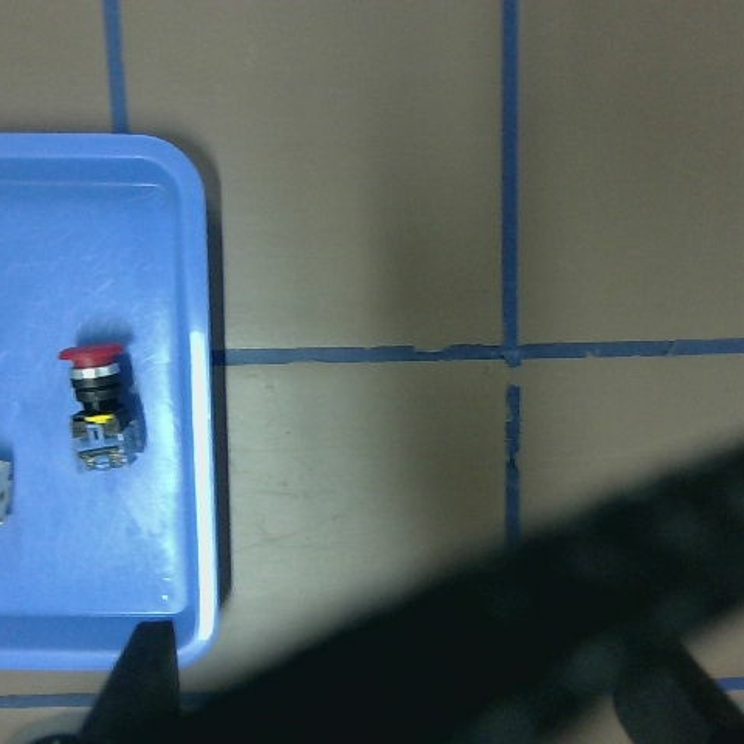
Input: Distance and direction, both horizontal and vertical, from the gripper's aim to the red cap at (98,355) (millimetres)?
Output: Left by 158 millimeters / up by 37 millimeters
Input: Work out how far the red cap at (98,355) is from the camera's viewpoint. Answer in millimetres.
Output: 437 millimeters
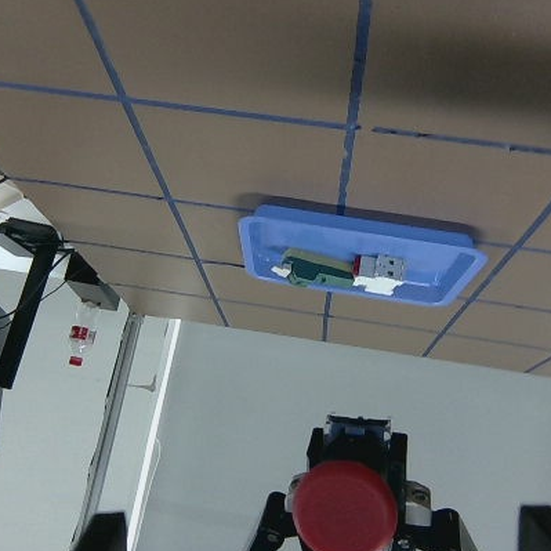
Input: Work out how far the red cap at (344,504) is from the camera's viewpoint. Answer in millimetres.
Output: 267 millimeters
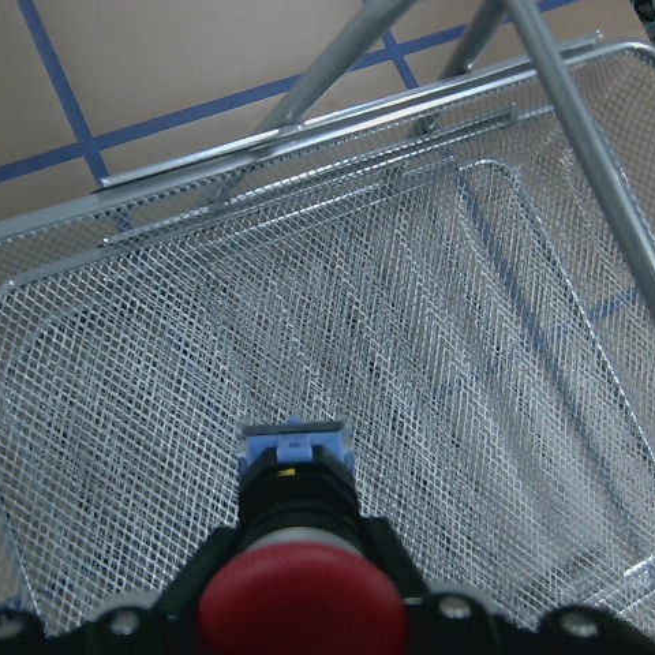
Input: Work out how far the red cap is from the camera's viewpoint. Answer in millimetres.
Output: 118 millimeters
